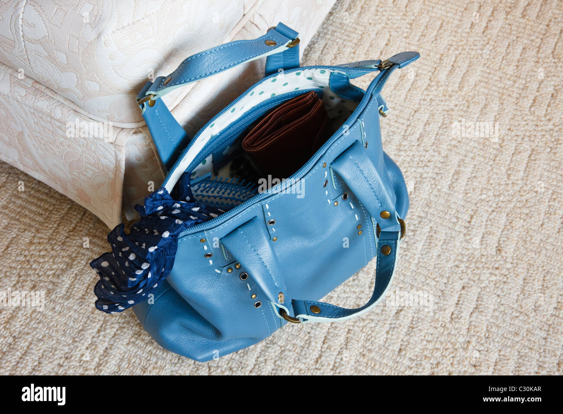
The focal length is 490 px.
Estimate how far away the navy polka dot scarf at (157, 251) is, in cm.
54.5
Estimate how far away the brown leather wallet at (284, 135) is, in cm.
67.5
